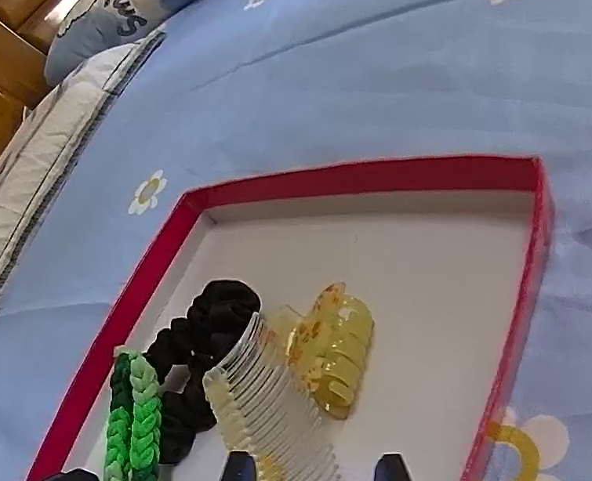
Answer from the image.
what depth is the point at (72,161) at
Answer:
Approximately 619 mm
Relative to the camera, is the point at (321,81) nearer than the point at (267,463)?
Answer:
No
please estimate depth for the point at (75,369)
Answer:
Approximately 299 mm
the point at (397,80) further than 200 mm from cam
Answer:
Yes
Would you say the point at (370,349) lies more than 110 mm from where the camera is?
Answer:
Yes
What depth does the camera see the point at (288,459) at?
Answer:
Approximately 153 mm
